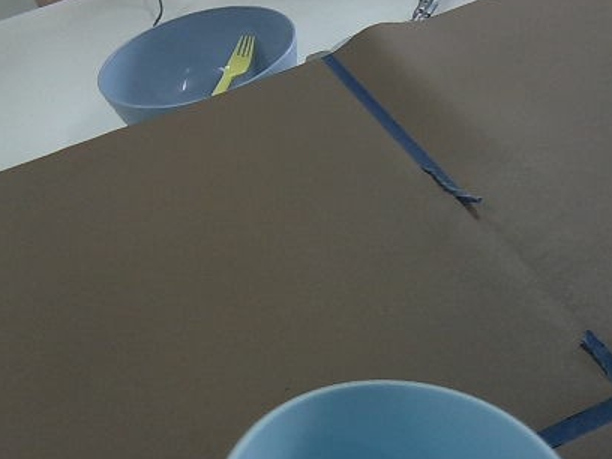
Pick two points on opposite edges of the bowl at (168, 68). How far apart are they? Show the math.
Physical size ≈ 19.5 cm
Opposite edges: (100, 91), (290, 22)
Size in pixels = √((290 − 100)² + (91 − 22)²) = 202 px
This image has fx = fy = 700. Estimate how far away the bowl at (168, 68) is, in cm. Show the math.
Depth = focal length × physical size / size in pixels = 700 × 19.5 / 202 = 67.6 cm
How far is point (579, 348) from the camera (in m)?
0.337
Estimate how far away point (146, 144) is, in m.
0.549
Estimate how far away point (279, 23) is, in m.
0.699
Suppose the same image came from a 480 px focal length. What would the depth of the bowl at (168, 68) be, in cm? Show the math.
Depth = focal length × physical size / size in pixels = 480 × 19.5 / 202 = 46.3 cm
